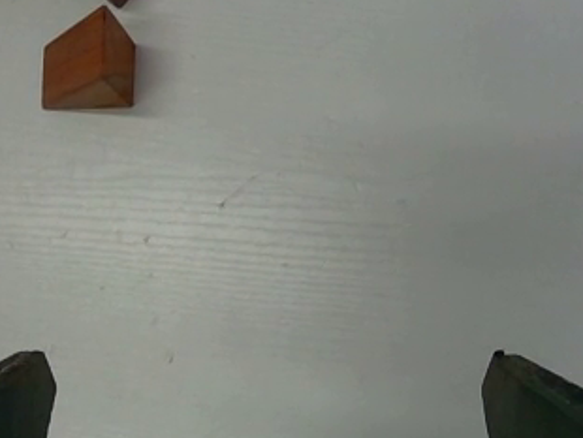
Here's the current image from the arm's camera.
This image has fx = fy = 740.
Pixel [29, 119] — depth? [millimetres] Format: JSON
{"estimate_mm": 326}
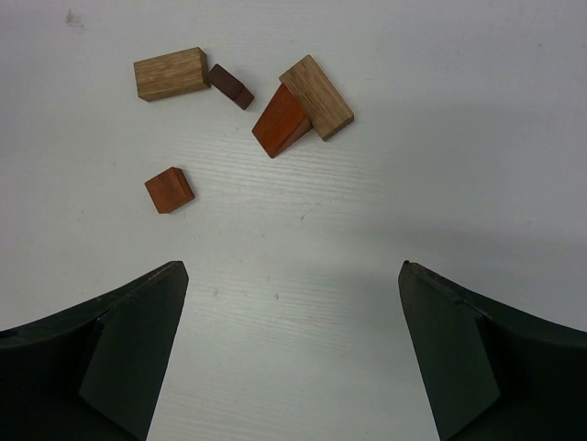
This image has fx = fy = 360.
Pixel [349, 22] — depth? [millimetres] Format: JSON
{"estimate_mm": 279}
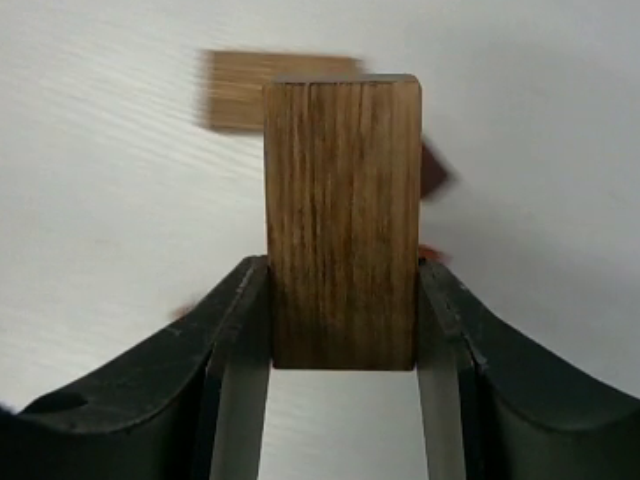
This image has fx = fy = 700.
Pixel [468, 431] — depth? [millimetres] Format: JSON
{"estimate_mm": 79}
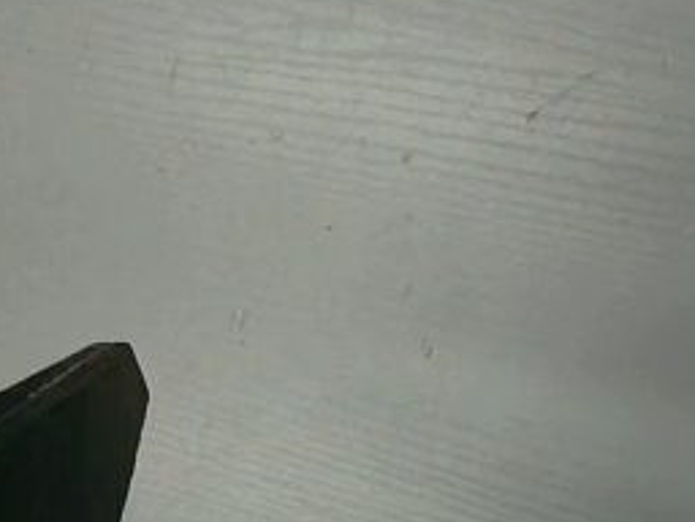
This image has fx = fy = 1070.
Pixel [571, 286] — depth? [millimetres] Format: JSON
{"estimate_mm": 275}
